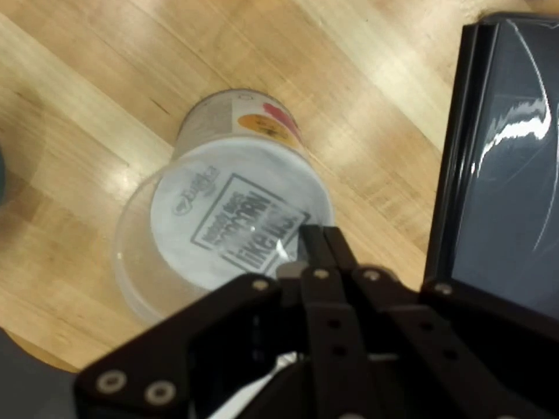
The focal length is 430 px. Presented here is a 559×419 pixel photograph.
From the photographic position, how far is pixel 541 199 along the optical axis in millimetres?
278

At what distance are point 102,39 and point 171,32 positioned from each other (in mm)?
38

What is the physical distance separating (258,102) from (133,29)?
0.256 feet

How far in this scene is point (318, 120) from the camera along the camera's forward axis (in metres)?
0.25

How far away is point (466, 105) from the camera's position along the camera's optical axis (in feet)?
0.82

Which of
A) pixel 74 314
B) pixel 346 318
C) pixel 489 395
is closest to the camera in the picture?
pixel 489 395

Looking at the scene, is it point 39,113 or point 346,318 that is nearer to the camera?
point 346,318

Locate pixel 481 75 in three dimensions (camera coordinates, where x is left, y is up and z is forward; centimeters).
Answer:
(-11.0, 7.3, 24.3)

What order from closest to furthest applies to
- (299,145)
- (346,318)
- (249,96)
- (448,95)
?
1. (346,318)
2. (299,145)
3. (249,96)
4. (448,95)

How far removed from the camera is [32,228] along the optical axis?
0.28m

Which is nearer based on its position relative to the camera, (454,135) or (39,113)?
(39,113)

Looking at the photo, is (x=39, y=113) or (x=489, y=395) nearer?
(x=489, y=395)

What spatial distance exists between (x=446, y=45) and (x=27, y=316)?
13.27 inches

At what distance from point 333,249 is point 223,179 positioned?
0.05 meters

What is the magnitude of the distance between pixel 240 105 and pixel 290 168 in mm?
62

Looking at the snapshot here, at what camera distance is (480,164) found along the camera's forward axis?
26.5 centimetres

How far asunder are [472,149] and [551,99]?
0.05m

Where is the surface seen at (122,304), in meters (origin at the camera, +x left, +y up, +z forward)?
(0.117, -0.070, 0.310)

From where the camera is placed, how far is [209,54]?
232 mm

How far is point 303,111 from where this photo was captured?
251 millimetres

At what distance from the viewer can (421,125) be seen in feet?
0.86

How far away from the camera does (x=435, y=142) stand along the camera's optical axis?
26.7cm

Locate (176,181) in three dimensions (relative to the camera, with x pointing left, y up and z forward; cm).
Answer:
(4.1, 1.1, 16.6)
